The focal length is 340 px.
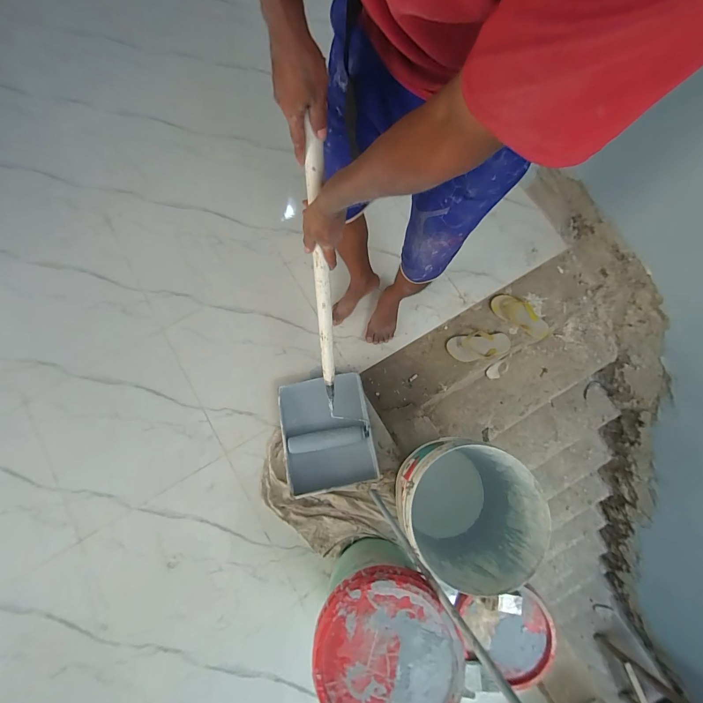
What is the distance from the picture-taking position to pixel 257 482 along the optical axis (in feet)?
3.61

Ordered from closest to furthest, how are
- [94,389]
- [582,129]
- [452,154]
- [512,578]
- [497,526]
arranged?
[582,129], [452,154], [512,578], [497,526], [94,389]

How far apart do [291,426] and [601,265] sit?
1.27 meters

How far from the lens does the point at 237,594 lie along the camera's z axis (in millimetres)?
1019

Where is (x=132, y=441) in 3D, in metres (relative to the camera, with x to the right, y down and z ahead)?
(-0.728, 0.299, 1.138)

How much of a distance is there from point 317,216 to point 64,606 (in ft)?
4.31

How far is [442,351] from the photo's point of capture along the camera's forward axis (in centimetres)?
125.8

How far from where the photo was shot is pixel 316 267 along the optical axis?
0.67 metres

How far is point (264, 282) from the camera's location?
127.8 cm

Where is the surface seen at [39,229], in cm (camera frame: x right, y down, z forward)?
(-116.2, -45.2, 127.2)

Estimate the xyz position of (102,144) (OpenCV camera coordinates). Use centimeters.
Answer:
(-106.3, -88.4, 146.1)

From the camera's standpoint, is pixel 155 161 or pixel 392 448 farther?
pixel 155 161

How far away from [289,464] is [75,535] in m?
0.71

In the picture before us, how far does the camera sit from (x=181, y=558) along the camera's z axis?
1.04 metres

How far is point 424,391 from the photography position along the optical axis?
48.34 inches

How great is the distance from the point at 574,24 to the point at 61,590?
154.7 cm

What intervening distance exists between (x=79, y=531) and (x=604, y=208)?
6.472 feet

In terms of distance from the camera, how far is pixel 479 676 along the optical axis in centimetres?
96.2

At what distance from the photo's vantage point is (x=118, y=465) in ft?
3.65

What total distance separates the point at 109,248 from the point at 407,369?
1.18m

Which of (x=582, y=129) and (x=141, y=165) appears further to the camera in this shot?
(x=141, y=165)

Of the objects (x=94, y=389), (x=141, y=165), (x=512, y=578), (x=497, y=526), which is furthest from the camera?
(x=141, y=165)

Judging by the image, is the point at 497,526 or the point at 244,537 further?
the point at 244,537
